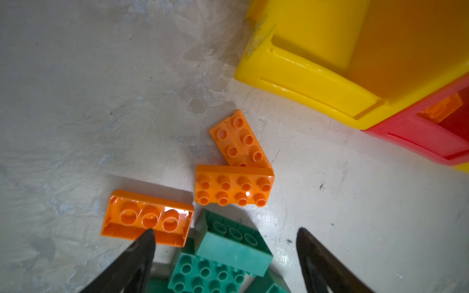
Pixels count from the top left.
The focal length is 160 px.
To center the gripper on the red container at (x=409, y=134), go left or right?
Going by the photo, right.
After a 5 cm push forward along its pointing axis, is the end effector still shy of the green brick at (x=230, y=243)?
no
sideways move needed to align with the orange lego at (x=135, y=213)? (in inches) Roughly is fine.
Should be 3 in left.
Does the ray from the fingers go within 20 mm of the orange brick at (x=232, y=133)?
no
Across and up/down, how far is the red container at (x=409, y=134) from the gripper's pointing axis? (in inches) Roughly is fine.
The gripper should go 6 in right and 1 in up.
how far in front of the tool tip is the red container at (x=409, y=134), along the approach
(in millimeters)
Approximately 66 mm.
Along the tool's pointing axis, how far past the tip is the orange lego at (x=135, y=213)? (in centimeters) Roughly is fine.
That'd be 3 cm.
